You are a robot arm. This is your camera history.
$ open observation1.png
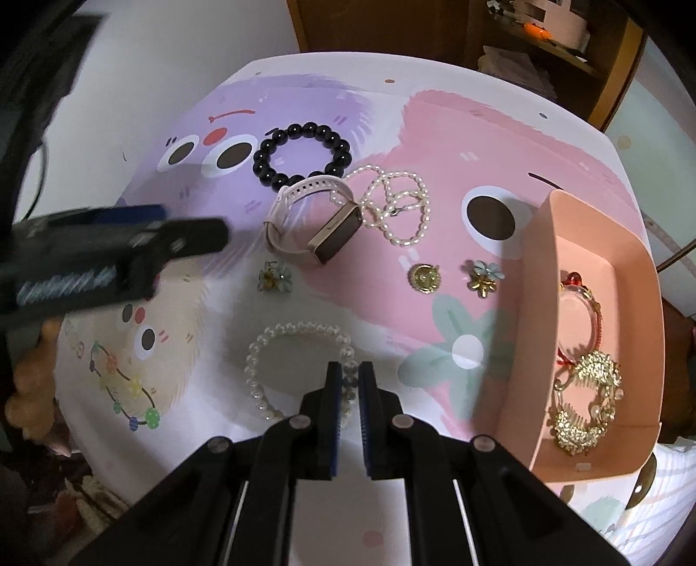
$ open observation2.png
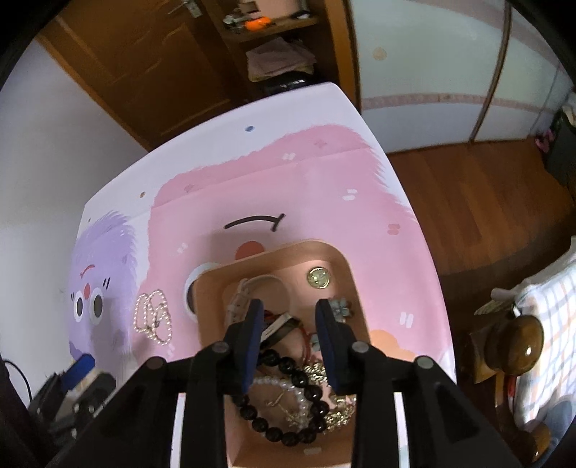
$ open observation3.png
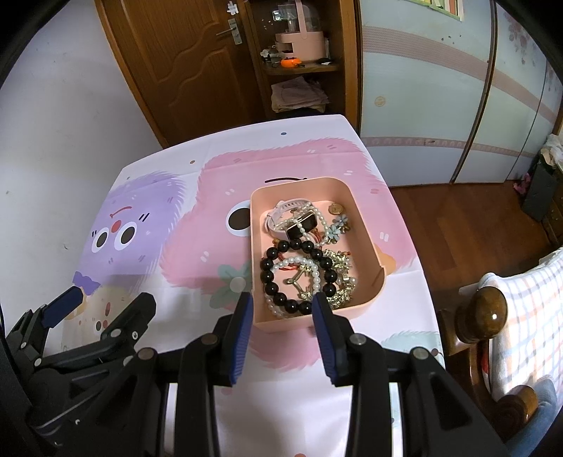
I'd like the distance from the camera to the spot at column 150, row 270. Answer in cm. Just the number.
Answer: 29.4
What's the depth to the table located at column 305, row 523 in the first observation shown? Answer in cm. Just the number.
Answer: 12.1
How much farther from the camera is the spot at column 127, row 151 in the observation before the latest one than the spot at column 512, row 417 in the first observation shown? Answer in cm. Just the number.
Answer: 95.9
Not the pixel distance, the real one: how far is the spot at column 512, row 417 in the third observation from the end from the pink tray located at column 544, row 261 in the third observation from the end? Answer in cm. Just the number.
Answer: 9.2
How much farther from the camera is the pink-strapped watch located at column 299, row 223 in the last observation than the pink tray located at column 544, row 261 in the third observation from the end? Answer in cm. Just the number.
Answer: 12.7
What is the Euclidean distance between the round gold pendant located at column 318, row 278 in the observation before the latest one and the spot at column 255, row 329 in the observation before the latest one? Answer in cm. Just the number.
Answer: 11.0
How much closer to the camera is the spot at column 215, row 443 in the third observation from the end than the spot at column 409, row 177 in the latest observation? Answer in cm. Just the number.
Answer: 101.1
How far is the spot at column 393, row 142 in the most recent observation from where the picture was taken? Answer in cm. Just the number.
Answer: 87.6
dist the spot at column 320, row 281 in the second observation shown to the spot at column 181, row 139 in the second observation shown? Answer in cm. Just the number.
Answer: 35.3
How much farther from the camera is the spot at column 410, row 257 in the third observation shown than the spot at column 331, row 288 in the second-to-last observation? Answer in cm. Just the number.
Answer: 5.3
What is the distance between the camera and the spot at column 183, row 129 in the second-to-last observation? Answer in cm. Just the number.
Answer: 124.4
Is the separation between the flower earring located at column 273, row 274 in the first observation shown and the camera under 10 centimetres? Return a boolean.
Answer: False
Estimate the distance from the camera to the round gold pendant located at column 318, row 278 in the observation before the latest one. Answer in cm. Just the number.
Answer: 19.5
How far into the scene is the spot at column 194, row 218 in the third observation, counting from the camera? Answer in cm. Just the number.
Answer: 33.5
